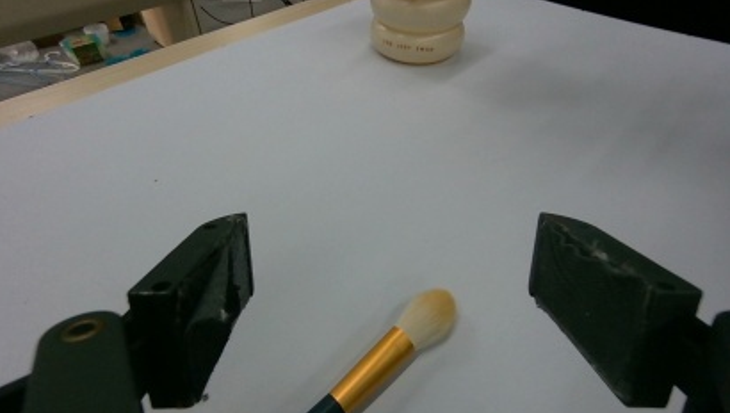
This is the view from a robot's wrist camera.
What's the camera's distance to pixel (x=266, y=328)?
20.8 cm
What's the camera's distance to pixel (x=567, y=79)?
39.5 cm
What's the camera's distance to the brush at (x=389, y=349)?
19.0 cm
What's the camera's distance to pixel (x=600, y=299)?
7.5 cm
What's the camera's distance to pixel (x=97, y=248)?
24.3 cm
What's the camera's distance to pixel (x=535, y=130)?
33.4 cm
